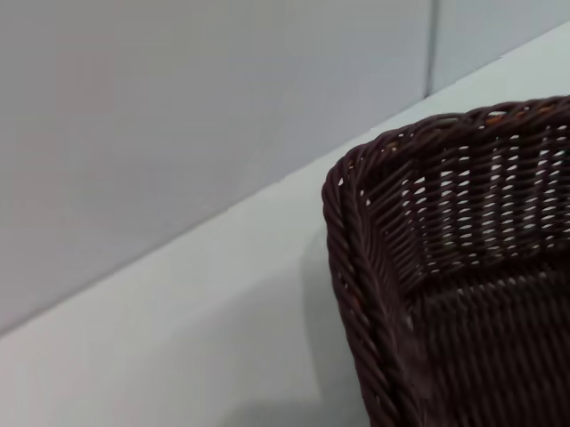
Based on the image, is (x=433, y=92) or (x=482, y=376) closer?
(x=482, y=376)

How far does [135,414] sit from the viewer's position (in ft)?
1.101

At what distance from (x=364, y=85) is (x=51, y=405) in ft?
1.010

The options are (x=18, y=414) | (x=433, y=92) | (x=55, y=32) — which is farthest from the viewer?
(x=433, y=92)

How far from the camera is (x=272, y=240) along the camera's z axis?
15.60 inches

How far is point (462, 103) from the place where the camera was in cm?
44.2

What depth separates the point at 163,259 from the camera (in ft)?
1.310

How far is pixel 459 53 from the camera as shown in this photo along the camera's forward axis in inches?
17.24

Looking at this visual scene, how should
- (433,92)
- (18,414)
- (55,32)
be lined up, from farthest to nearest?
1. (433,92)
2. (18,414)
3. (55,32)

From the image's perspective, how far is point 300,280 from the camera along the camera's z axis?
1.225ft

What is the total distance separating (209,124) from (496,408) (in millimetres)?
240

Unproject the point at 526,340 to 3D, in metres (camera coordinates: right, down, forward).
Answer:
(0.145, 0.073, 0.322)

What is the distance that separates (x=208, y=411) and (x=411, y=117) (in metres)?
0.273

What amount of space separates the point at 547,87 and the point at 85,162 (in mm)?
355

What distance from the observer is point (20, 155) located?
30.0 centimetres

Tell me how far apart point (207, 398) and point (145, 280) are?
10.2 cm

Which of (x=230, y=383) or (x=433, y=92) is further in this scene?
(x=433, y=92)

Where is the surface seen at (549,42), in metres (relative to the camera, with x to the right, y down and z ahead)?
(0.233, -0.150, 0.472)

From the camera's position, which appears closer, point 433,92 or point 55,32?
point 55,32

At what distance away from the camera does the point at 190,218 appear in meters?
0.403

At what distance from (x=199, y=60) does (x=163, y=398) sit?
0.207 m

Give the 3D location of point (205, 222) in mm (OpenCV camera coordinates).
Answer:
(-56, 5, 413)

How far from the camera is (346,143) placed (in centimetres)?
43.8
